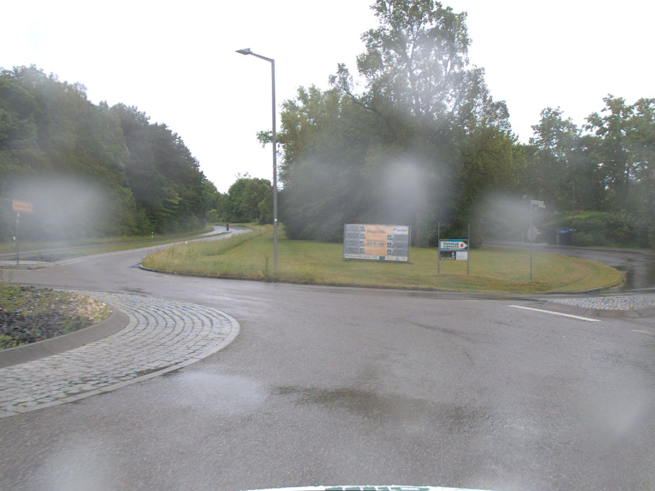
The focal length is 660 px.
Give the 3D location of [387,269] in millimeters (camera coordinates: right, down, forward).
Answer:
(2632, 1023, 29108)

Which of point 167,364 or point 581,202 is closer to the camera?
point 167,364

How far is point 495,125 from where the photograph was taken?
179 ft

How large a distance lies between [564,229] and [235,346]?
63787 millimetres

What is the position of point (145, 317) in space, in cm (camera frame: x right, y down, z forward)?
(-354, 134, 1301)

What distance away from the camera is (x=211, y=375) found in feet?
23.5

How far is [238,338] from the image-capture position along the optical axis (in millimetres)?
10052

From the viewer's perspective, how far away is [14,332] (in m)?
9.23

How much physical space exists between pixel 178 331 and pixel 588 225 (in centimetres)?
6147

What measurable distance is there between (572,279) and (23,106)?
66540mm

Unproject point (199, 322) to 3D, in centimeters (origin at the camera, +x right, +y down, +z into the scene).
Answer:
(-233, 134, 1215)

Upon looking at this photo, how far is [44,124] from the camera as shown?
75.8m

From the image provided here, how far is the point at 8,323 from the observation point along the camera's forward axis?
9964 mm

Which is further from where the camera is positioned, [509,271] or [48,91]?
[48,91]

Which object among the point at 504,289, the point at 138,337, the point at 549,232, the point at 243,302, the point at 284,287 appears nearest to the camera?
the point at 138,337

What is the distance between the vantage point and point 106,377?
7.38 meters

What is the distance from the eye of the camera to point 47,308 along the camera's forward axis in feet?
37.7

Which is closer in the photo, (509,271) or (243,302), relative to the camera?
(243,302)

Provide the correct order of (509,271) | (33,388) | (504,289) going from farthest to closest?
(509,271)
(504,289)
(33,388)

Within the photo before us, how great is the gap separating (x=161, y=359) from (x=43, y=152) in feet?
244

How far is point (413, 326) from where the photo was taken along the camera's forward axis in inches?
484

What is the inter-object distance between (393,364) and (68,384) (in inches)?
150

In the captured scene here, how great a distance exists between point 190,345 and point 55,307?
375 centimetres
